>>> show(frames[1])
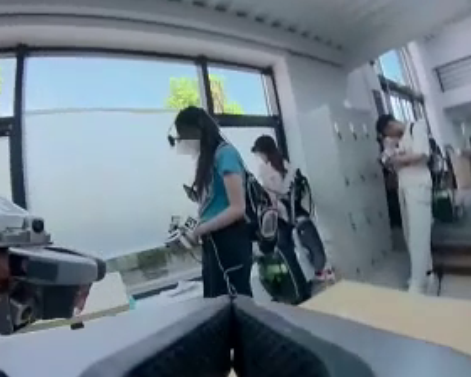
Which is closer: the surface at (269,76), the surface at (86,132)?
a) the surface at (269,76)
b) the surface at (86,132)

b

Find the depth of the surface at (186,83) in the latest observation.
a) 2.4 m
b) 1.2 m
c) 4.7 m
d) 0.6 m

a

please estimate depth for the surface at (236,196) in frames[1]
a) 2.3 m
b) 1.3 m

b

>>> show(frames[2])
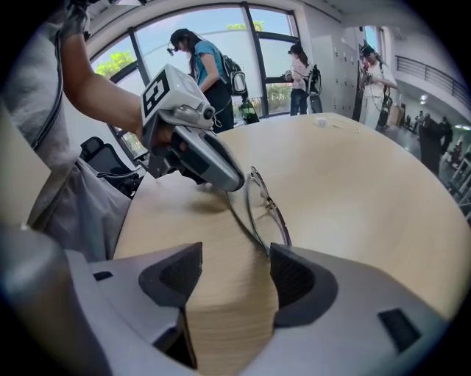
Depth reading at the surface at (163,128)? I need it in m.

0.1 m

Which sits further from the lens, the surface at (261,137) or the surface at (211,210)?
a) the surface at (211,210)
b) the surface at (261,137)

b

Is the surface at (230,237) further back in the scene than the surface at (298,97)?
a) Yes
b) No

b

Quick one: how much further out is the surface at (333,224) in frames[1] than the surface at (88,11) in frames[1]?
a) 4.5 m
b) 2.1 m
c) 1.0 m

c

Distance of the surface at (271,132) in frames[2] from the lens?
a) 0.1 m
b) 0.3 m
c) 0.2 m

b

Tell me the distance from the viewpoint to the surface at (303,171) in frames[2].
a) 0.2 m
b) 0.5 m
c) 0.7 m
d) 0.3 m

a

